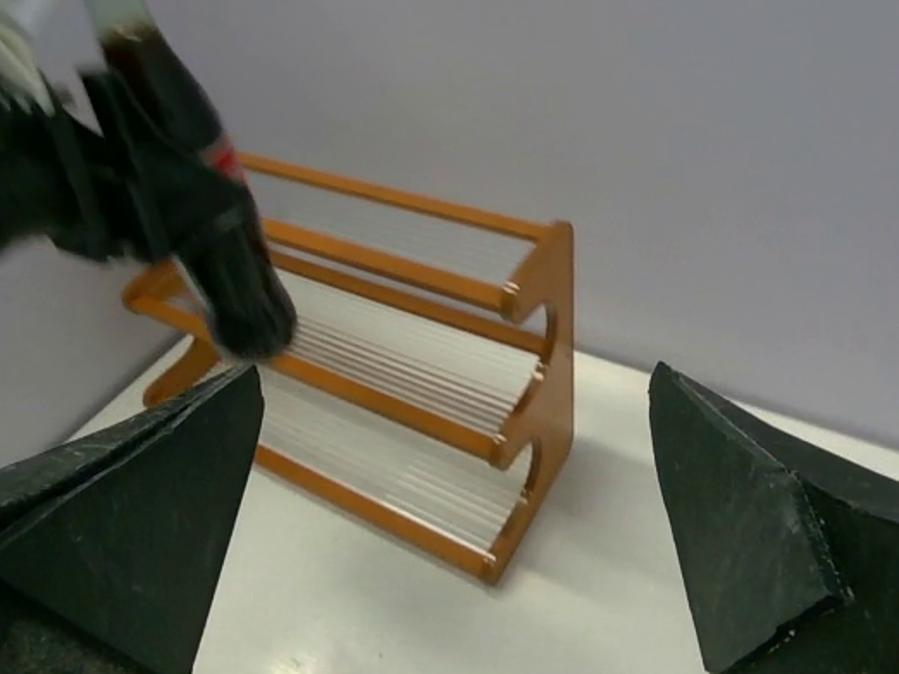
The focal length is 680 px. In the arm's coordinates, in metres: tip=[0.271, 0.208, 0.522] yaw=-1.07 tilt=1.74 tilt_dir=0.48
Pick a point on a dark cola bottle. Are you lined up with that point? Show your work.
Dark cola bottle: at (252, 316)
Spot straight below the gripper: below the picture
Offset right in the picture ≈ -0.168 m
Offset up in the picture ≈ 0.233 m
Picture right, in the arm's axes = (cos(yaw), sin(yaw)) = (cos(-1.07), sin(-1.07)) = (0.480, -0.877)
Picture up, in the arm's axes = (-sin(yaw), cos(yaw)) = (0.877, 0.480)
Move = offset right × picture right + offset up × picture up = -0.168 × (0.480, -0.877) + 0.233 × (0.877, 0.480) = (0.124, 0.259) m
New position = tip + move = (0.271, 0.208) + (0.124, 0.259) = (0.395, 0.467) m
Length of the move = √(0.124² + 0.259²) = 0.287 m
Lined up (within 0.02 m)? 0.287 ≥ 0.02, so no
